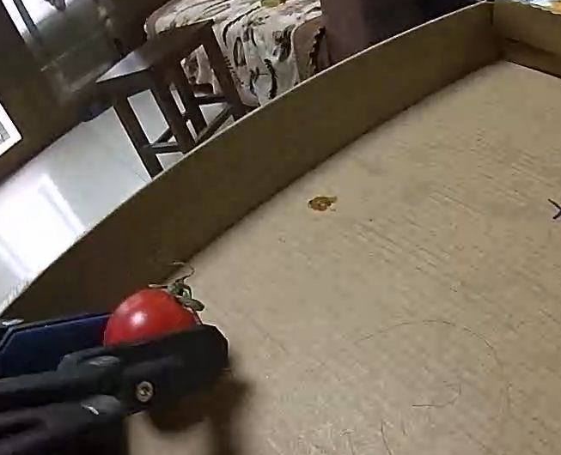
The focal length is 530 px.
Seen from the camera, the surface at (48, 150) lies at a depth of 110 in.
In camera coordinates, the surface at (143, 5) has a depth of 113 in.
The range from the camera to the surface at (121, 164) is 89 in.
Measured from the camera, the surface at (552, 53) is 10 in away.
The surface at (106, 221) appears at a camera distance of 8 in.
